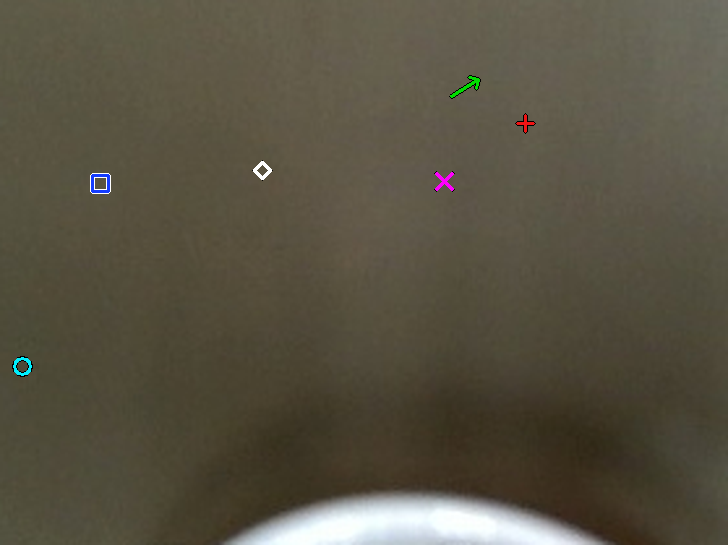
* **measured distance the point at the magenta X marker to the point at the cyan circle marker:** 0.124 m.
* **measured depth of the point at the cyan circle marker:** 0.278 m.
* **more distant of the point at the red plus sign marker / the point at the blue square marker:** The point at the blue square marker.
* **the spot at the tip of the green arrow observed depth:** 0.234 m.
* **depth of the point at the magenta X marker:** 0.239 m.
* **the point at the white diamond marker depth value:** 0.253 m.
